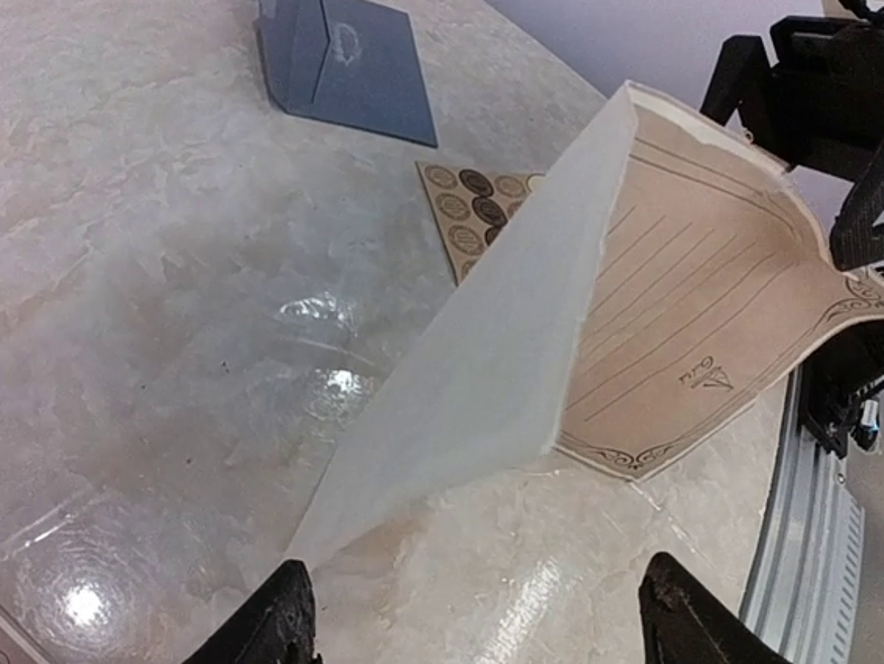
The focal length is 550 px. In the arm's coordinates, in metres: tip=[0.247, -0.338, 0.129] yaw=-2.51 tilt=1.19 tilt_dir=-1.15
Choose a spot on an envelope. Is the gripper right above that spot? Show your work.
Envelope: at (338, 52)
Going straight down, the gripper lands at: (328, 633)
Offset right in the picture ≈ -0.058 m
Offset up in the picture ≈ 0.388 m
Picture right, in the arm's axes = (cos(yaw), sin(yaw)) = (cos(-2.51), sin(-2.51)) = (-0.807, -0.590)
Picture up, in the arm's axes = (-sin(yaw), cos(yaw)) = (0.590, -0.807)
Move = offset right × picture right + offset up × picture up = -0.058 × (-0.807, -0.590) + 0.388 × (0.590, -0.807) = (0.276, -0.279) m
Target = tip + move = (0.247, -0.338) + (0.276, -0.279) = (0.523, -0.617) m
Length of the move = √(0.276² + (-0.279)²) = 0.392 m
Lined up (within 0.02 m)? 0.392 ≥ 0.02, so no
